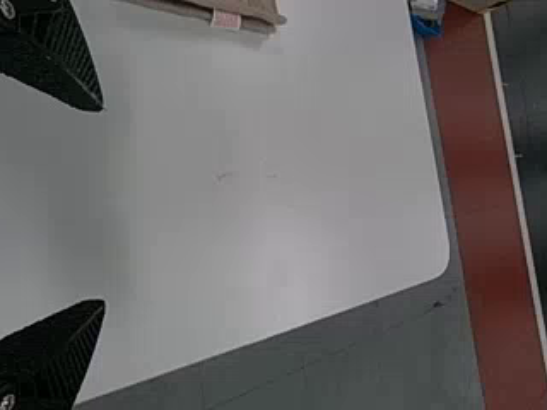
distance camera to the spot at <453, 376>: 189.1 centimeters
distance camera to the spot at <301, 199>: 35.4 centimeters
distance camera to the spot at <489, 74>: 260.9 centimeters
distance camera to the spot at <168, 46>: 28.9 centimeters
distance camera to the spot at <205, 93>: 30.5 centimeters
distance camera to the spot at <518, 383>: 223.7 centimeters
